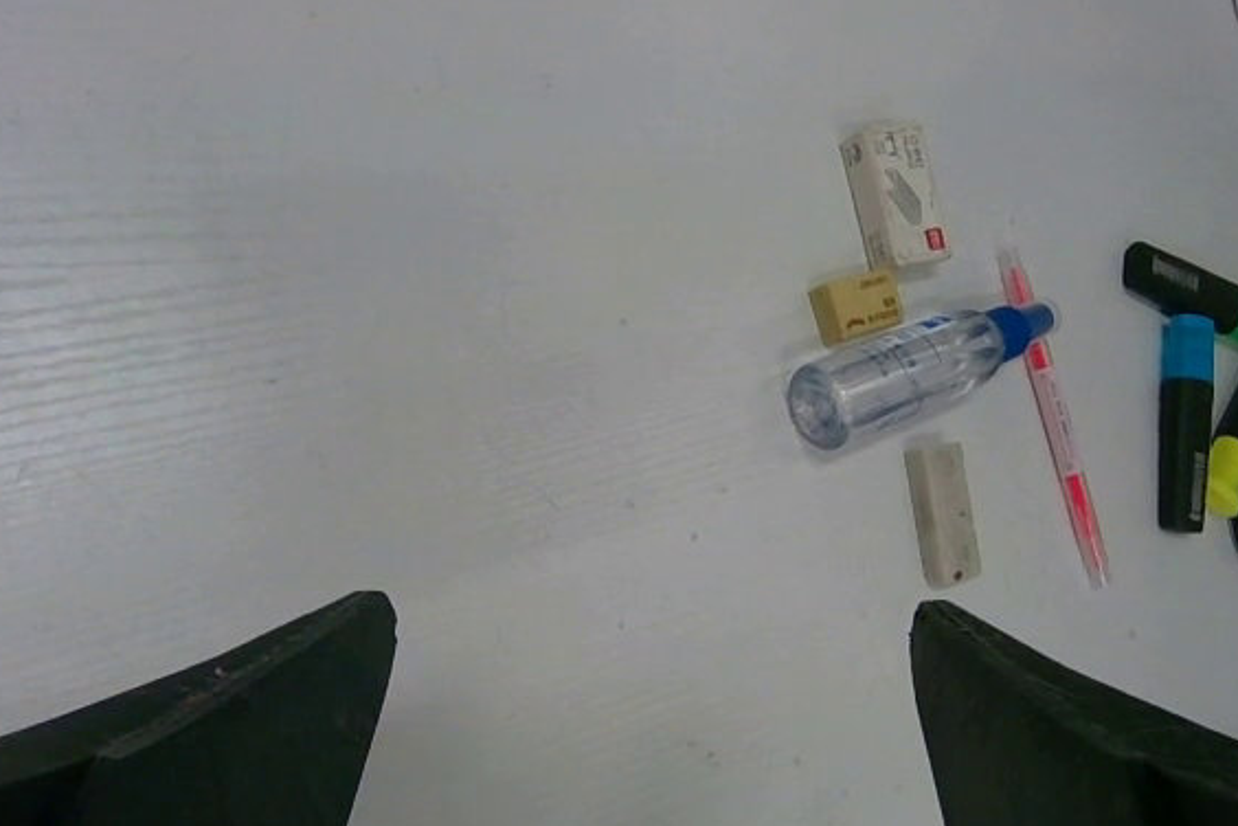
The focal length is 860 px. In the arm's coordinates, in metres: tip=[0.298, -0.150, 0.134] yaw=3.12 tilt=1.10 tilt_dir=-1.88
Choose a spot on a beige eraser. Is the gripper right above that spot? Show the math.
Beige eraser: at (854, 306)
Where the gripper would land: (463, 623)
Error right in the picture ≈ 0.134 m
Error up in the picture ≈ 0.117 m
Picture right, in the arm's axes = (cos(yaw), sin(yaw)) = (cos(3.12), sin(3.12)) = (-1.000, 0.022)
Picture up, in the arm's axes = (-sin(yaw), cos(yaw)) = (-0.022, -1.000)
Move = error right * picture right + error up * picture up = 0.134 * (-1.000, 0.022) + 0.117 * (-0.022, -1.000) = (-0.137, -0.114) m
New position = tip + move = (0.298, -0.150) + (-0.137, -0.114) = (0.161, -0.264) m
Distance to move = sqrt((-0.137)^2 + (-0.114)^2) = 0.178 m
Lined up (within 0.02 m)? 0.178 >= 0.02, so no
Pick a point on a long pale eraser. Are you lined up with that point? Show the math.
Long pale eraser: at (938, 482)
Where the gripper would land: (463, 623)
Error right in the picture ≈ 0.177 m
Error up in the picture ≈ 0.056 m
Picture right, in the arm's axes = (cos(yaw), sin(yaw)) = (cos(3.12), sin(3.12)) = (-1.000, 0.022)
Picture up, in the arm's axes = (-sin(yaw), cos(yaw)) = (-0.022, -1.000)
Move = error right * picture right + error up * picture up = 0.177 * (-1.000, 0.022) + 0.056 * (-0.022, -1.000) = (-0.178, -0.052) m
New position = tip + move = (0.298, -0.150) + (-0.178, -0.052) = (0.120, -0.202) m
Distance to move = sqrt((-0.178)^2 + (-0.052)^2) = 0.185 m
Lined up (within 0.02 m)? 0.185 >= 0.02, so no
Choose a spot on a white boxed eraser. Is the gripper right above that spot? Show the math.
White boxed eraser: at (890, 161)
Where the gripper would land: (463, 623)
Error right in the picture ≈ 0.147 m
Error up in the picture ≈ 0.176 m
Picture right, in the arm's axes = (cos(yaw), sin(yaw)) = (cos(3.12), sin(3.12)) = (-1.000, 0.022)
Picture up, in the arm's axes = (-sin(yaw), cos(yaw)) = (-0.022, -1.000)
Move = error right * picture right + error up * picture up = 0.147 * (-1.000, 0.022) + 0.176 * (-0.022, -1.000) = (-0.151, -0.173) m
New position = tip + move = (0.298, -0.150) + (-0.151, -0.173) = (0.147, -0.323) m
Distance to move = sqrt((-0.151)^2 + (-0.173)^2) = 0.230 m
Lined up (within 0.02 m)? 0.230 >= 0.02, so no
